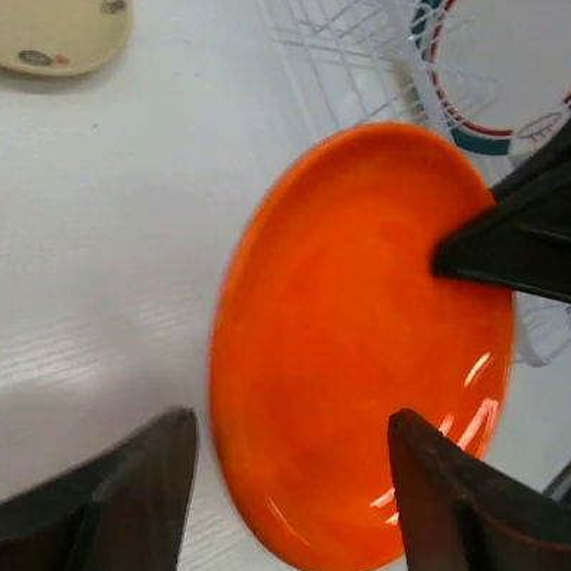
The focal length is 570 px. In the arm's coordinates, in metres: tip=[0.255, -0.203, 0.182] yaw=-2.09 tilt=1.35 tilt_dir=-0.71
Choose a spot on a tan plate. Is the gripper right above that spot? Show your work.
Tan plate: pixel (29, 35)
Spot straight below the gripper: (254, 427)
Error right in the image ≈ -0.066 m
Error up in the image ≈ 0.243 m
Image right, in the arm's axes = (cos(yaw), sin(yaw)) = (cos(-2.09), sin(-2.09)) = (-0.496, -0.868)
Image up, in the arm's axes = (-sin(yaw), cos(yaw)) = (0.868, -0.496)
Move = error right × image right + error up × image up = -0.066 × (-0.496, -0.868) + 0.243 × (0.868, -0.496) = (0.244, -0.063) m
Target = tip + move = (0.255, -0.203) + (0.244, -0.063) = (0.499, -0.266) m
Distance to move = √(0.244² + (-0.063)²) = 0.252 m
Lined up (within 0.02 m)? 0.252 ≥ 0.02, so no
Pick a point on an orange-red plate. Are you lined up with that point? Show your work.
Orange-red plate: pixel (336, 330)
Spot straight below the gripper: (254, 427)
Error right in the image ≈ 0.032 m
Error up in the image ≈ 0.039 m
Image right, in the arm's axes = (cos(yaw), sin(yaw)) = (cos(-2.09), sin(-2.09)) = (-0.496, -0.868)
Image up, in the arm's axes = (-sin(yaw), cos(yaw)) = (0.868, -0.496)
Move = error right × image right + error up × image up = 0.032 × (-0.496, -0.868) + 0.039 × (0.868, -0.496) = (0.018, -0.047) m
Target = tip + move = (0.255, -0.203) + (0.018, -0.047) = (0.273, -0.250) m
Distance to move = √(0.018² + (-0.047)²) = 0.050 m
Lined up (within 0.02 m)? 0.050 ≥ 0.02, so no
